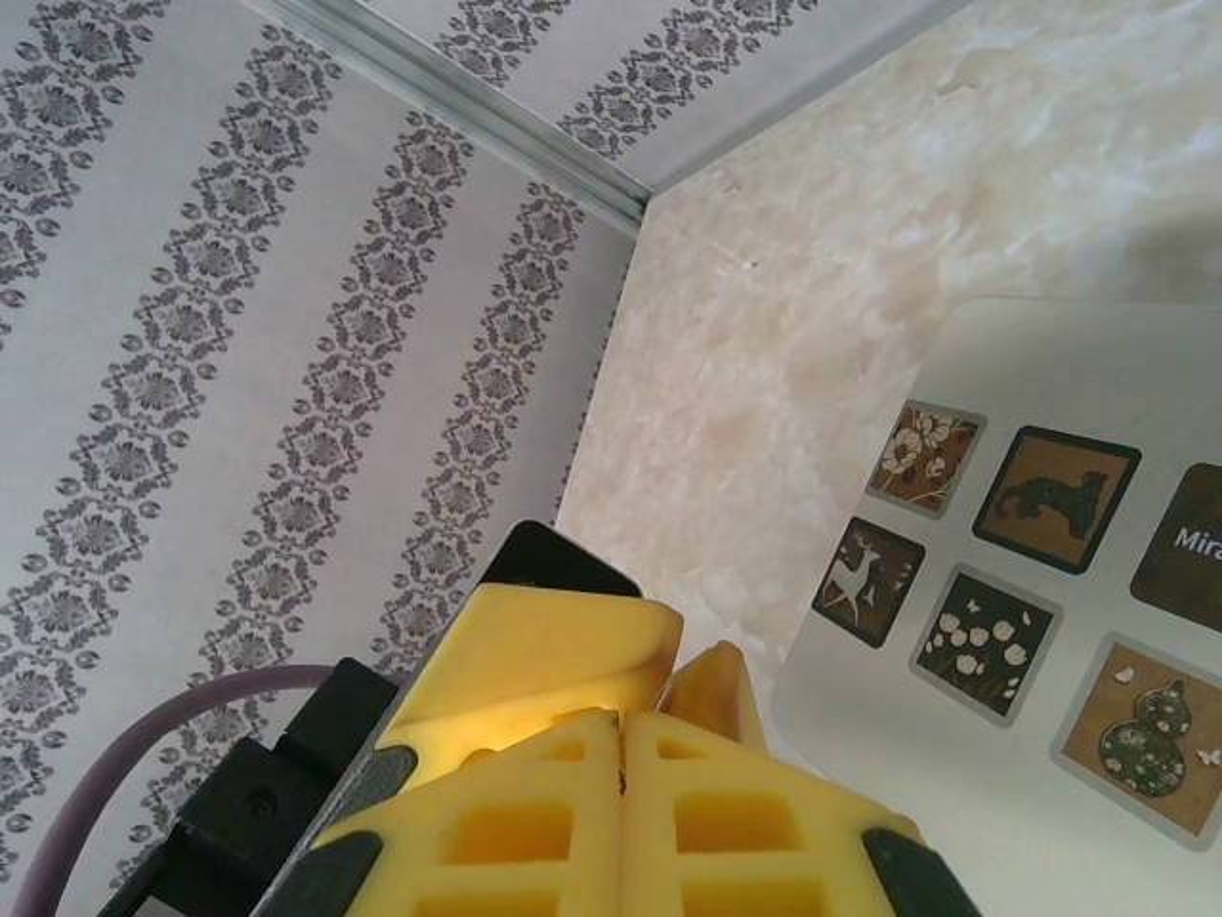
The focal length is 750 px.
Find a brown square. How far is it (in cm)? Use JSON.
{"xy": [1062, 482], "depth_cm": 22.2}
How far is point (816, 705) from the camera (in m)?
0.271
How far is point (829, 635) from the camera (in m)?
0.276
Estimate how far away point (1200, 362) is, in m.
0.201
